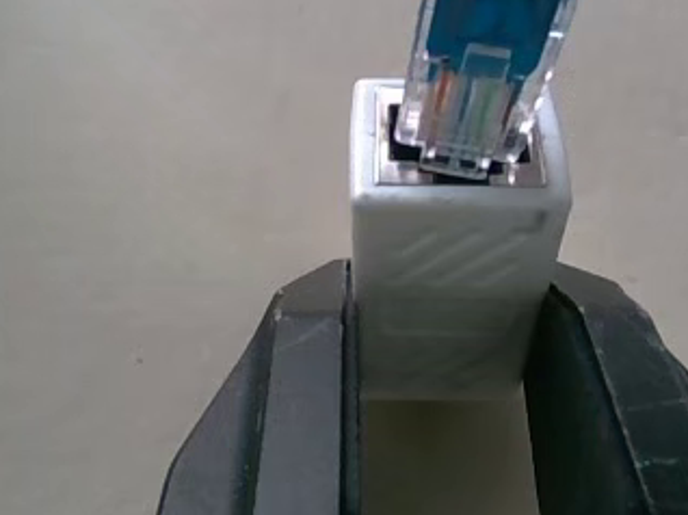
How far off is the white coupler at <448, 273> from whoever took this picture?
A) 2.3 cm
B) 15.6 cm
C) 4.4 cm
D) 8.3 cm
D)

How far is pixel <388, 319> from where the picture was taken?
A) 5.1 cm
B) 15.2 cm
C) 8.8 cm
C)

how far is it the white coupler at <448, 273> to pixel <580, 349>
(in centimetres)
1.5 cm.

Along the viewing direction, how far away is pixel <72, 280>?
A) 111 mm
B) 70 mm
A)

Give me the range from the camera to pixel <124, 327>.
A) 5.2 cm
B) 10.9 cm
B)

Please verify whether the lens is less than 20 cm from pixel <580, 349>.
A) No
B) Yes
B)

